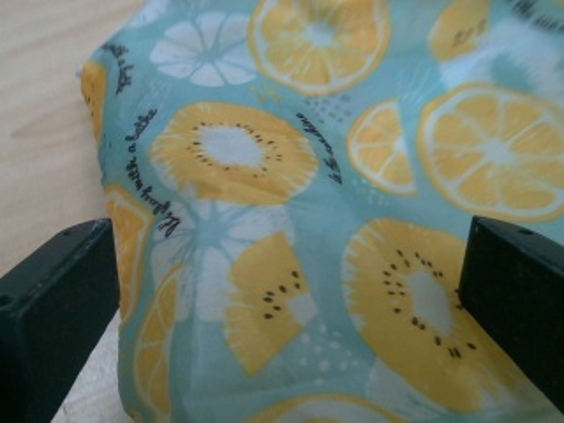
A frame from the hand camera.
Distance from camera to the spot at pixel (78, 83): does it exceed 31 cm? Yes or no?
no
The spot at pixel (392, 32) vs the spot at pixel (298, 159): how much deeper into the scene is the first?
about 3.7 cm
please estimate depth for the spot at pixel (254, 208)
about 8.6 cm
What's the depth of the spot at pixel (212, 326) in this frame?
about 7.2 cm
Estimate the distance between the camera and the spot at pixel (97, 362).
about 12.7 cm
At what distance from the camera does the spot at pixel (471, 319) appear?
about 8.6 cm
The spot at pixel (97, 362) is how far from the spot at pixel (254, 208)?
about 8.8 cm
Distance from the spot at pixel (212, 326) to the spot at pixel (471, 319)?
about 5.5 cm
